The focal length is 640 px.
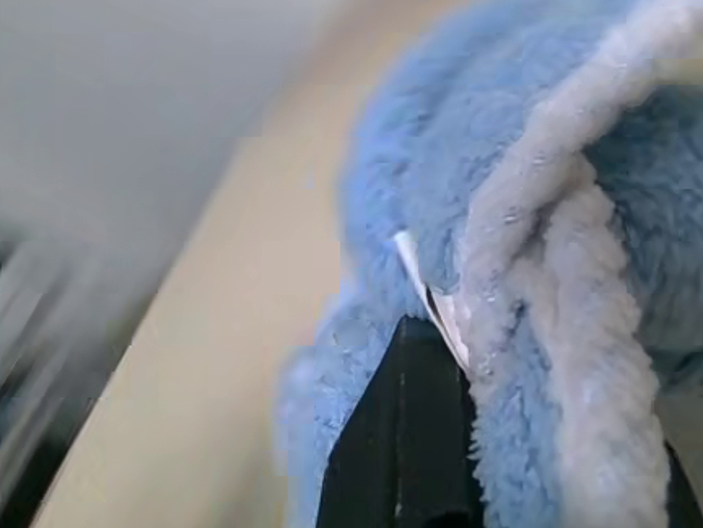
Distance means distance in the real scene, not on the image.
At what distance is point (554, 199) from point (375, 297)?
0.044 meters

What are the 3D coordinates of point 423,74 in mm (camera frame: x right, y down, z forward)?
(13, -34, 115)

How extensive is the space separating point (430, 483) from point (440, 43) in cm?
8.7

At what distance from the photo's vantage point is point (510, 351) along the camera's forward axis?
0.064 metres

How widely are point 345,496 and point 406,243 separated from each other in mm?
38

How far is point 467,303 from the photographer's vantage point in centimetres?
6.9

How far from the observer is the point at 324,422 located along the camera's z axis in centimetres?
10.6

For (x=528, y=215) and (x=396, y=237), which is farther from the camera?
(x=396, y=237)

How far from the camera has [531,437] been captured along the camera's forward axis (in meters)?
0.059

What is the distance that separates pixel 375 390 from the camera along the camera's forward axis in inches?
2.83

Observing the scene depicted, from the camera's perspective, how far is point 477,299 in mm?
68

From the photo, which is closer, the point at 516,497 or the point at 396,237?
the point at 516,497

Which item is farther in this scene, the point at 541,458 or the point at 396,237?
the point at 396,237

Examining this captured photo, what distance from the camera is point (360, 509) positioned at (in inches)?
2.41

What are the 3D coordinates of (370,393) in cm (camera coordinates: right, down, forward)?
(0.2, 1.4, 7.2)

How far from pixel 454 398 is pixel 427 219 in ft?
0.084

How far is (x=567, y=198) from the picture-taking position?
0.211ft

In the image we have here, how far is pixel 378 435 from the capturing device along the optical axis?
0.066 metres

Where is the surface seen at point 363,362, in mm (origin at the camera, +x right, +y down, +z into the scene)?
(2, 16, 104)
